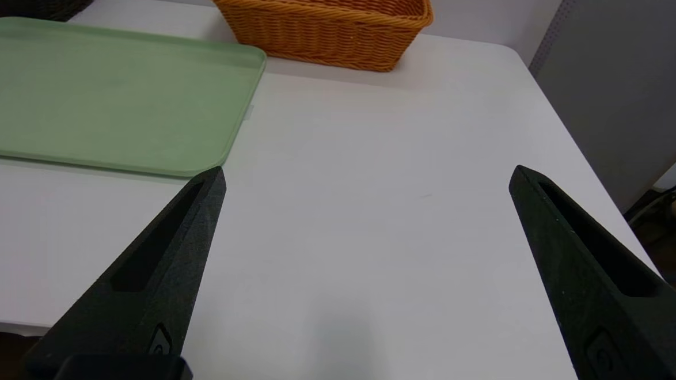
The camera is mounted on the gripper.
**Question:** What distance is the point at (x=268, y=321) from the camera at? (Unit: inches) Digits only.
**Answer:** 10.0

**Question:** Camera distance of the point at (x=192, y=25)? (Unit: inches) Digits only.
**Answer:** 22.6

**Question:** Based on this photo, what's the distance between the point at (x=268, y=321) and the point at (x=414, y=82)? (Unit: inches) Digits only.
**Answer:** 15.4

